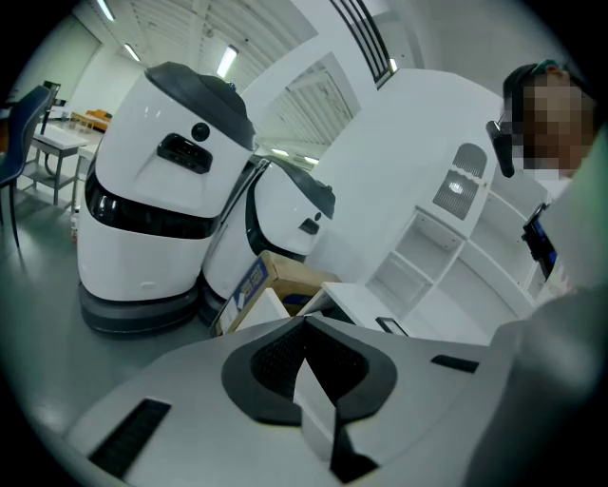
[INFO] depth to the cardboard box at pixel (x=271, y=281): 44.9 cm
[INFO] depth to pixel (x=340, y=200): 115.5 cm
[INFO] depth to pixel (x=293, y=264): 59.7 cm
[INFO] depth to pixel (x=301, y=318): 10.2 cm
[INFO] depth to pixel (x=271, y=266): 47.9 cm
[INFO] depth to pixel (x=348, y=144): 124.8 cm
